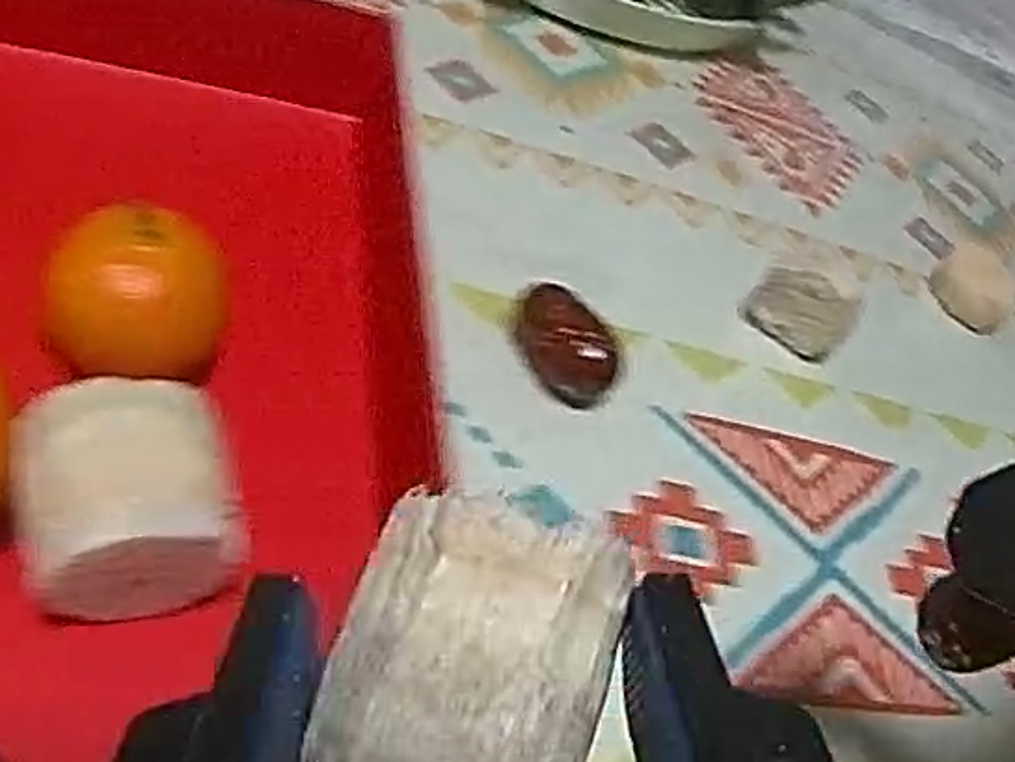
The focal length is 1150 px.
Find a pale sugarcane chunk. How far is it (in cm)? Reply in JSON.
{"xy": [466, 669], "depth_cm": 10.6}
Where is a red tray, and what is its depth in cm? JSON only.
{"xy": [112, 15], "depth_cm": 28.2}
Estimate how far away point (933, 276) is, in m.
0.375
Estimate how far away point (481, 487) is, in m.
0.243
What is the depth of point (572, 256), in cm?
31.3
